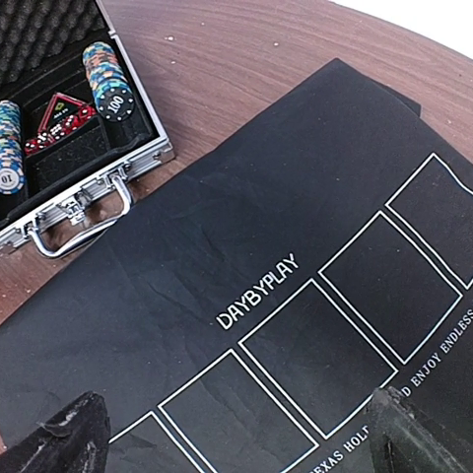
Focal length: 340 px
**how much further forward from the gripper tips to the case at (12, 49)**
30.0 cm

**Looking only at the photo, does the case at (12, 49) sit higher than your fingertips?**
yes

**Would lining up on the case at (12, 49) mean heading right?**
no

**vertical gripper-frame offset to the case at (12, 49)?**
17.2 cm up

